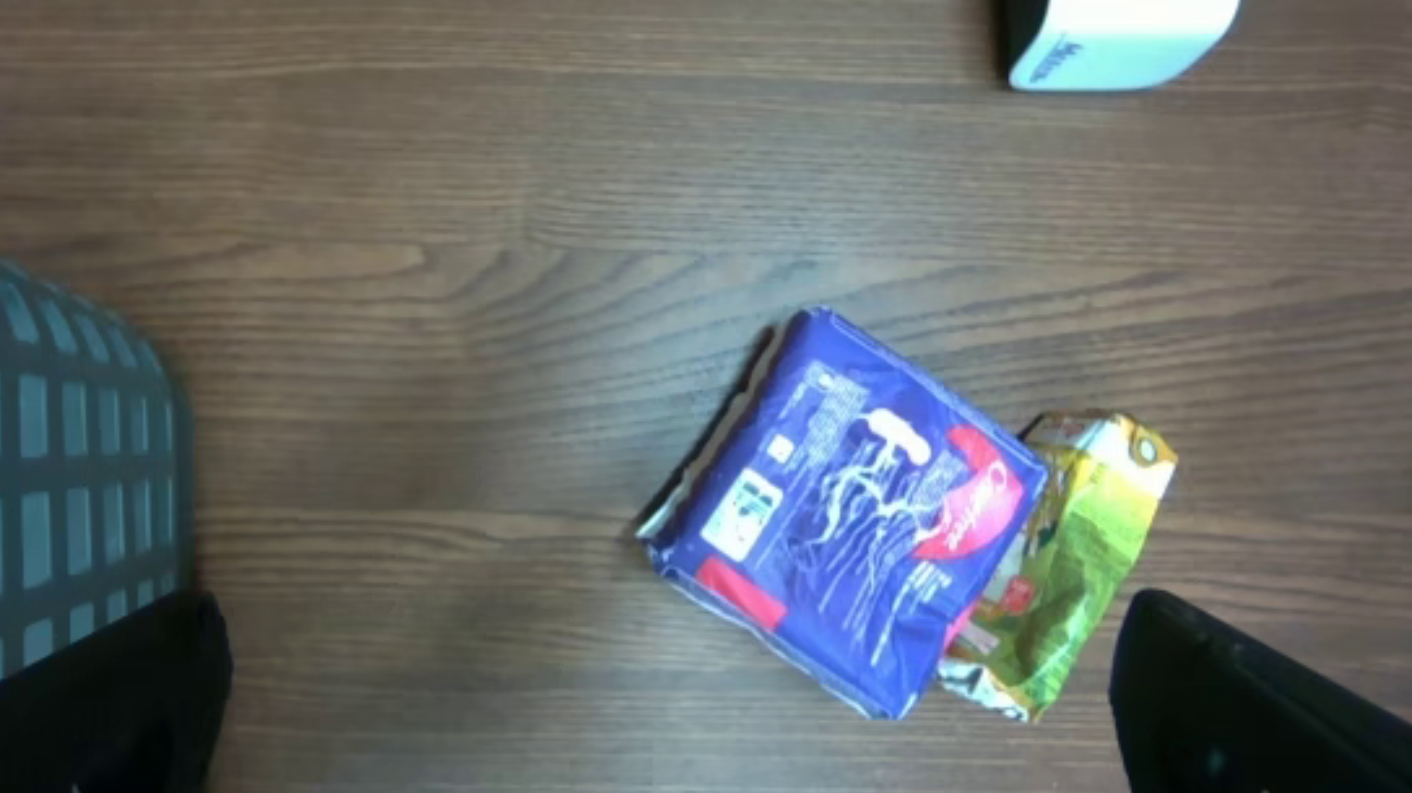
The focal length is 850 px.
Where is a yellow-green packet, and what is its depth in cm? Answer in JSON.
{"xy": [1007, 661], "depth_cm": 34.2}
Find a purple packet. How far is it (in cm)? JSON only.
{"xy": [841, 516], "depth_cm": 33.8}
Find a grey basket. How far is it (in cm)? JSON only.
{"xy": [3, 401], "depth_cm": 23.1}
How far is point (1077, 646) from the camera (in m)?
0.34
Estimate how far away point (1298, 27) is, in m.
0.44
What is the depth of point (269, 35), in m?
0.41
